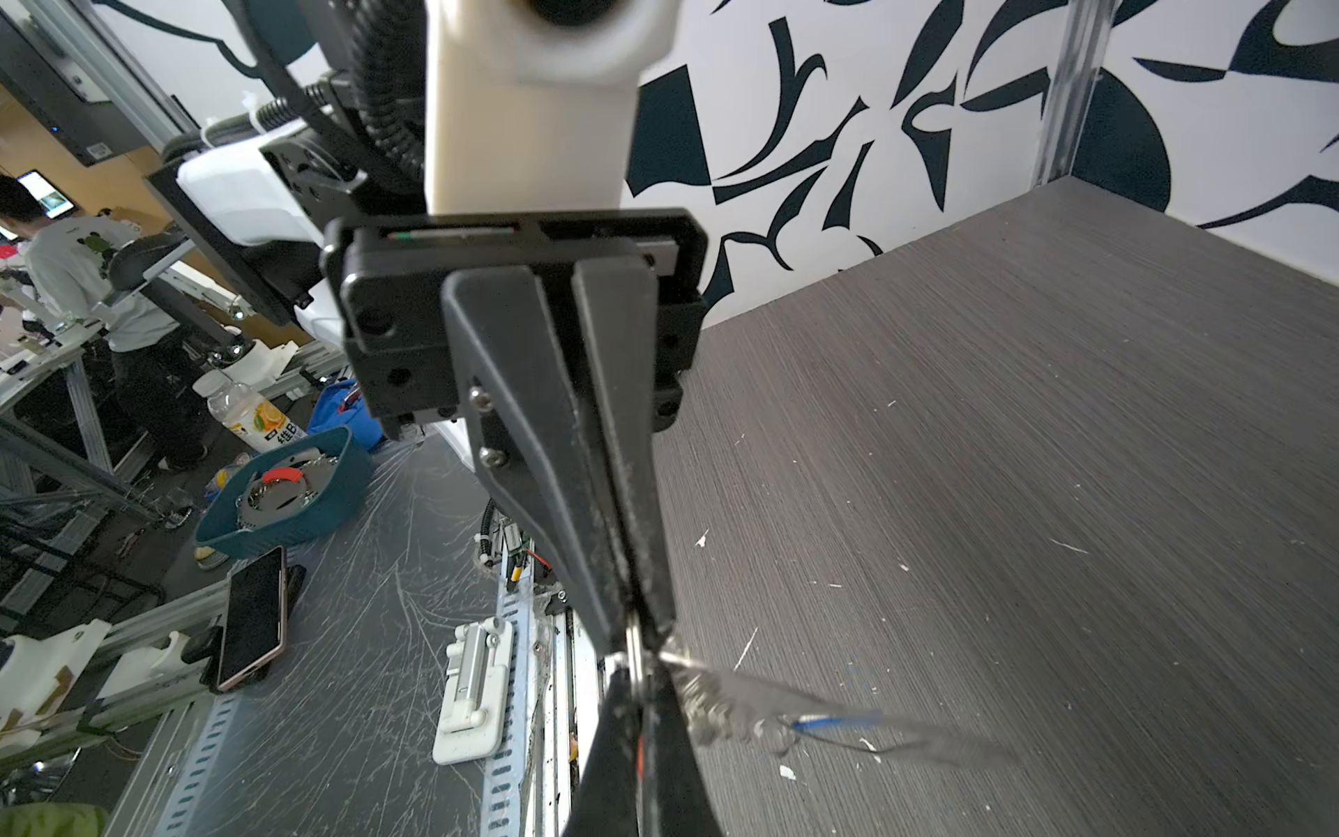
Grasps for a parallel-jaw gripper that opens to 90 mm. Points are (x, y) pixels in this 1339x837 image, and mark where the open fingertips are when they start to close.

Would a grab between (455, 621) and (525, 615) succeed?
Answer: No

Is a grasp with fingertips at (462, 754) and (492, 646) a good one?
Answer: No

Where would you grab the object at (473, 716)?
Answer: [[439, 697], [520, 680]]

